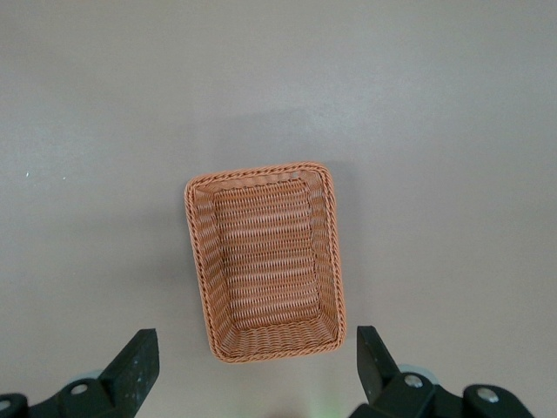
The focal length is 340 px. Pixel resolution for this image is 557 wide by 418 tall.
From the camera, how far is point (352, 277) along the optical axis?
0.644m

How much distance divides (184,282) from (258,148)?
0.951ft

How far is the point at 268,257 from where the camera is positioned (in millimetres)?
629

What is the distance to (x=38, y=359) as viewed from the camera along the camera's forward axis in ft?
2.195

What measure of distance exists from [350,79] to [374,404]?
1.876 feet

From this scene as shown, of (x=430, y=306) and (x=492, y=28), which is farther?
(x=430, y=306)

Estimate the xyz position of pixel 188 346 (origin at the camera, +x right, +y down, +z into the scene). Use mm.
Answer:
(-184, 270, 667)

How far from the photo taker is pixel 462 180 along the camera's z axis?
61.2 cm

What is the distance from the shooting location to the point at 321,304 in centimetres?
64.2

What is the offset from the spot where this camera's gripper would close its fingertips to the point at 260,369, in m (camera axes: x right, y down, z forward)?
(-0.030, 0.261, 0.512)

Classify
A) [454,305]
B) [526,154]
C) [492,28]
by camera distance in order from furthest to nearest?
1. [454,305]
2. [526,154]
3. [492,28]

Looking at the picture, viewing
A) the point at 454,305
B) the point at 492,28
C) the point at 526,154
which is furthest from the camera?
the point at 454,305

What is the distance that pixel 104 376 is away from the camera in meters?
0.115

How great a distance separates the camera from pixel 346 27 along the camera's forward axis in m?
0.566

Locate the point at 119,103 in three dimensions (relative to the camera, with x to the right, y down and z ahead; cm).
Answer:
(-28.2, -18.8, 58.6)

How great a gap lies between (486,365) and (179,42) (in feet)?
2.789

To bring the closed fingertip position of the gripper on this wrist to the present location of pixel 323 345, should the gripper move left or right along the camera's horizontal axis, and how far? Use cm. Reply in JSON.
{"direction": "right", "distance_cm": 8.6}

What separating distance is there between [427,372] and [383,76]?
584 millimetres

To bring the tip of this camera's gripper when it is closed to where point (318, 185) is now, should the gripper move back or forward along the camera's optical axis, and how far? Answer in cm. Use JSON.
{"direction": "forward", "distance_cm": 40.4}

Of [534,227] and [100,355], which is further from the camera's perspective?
[100,355]

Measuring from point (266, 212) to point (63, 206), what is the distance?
0.376 m

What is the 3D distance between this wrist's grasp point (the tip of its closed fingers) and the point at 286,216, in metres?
0.456

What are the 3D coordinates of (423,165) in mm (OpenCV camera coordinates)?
(258, -80, 607)

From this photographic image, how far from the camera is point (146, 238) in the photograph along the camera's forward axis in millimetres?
629

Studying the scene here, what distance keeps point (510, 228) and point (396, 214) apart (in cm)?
22.0

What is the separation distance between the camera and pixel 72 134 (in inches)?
23.44

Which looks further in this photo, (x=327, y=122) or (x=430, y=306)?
(x=430, y=306)
